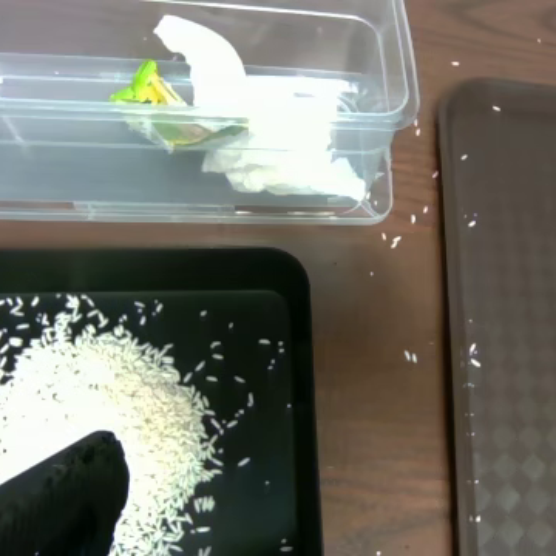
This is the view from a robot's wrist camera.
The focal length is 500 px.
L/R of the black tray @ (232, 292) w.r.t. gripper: left
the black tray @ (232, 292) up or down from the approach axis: down
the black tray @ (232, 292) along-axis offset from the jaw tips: 0.21 m
